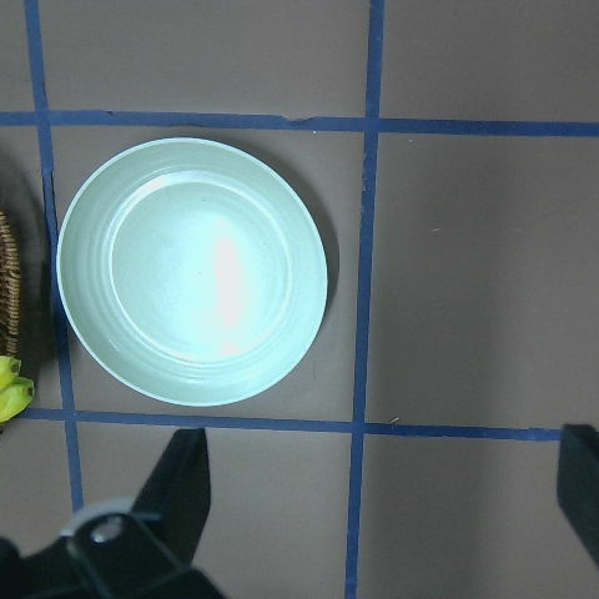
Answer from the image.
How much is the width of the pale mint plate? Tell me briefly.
Somewhere near 7.6 in.
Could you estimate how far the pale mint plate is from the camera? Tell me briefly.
Close to 17.2 in.
